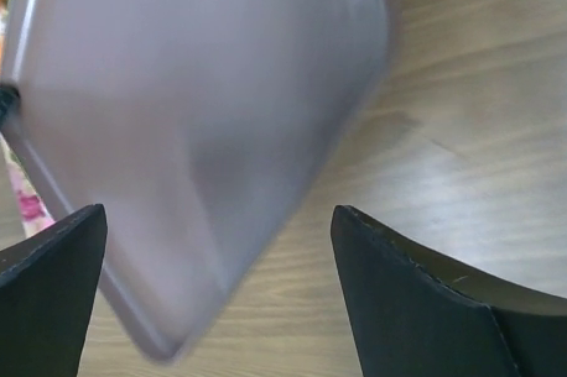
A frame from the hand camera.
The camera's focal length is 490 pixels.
Q1. How far does the arm still need to advance before the fingertips are even with the metal tray at pixel (198, 41)?
A: 6.8cm
B: 10.9cm
C: 4.3cm
A1. A

Q2. Side offset from my fingertips to the metal tray at pixel (198, 41)?
A2. Left: 0.7cm.

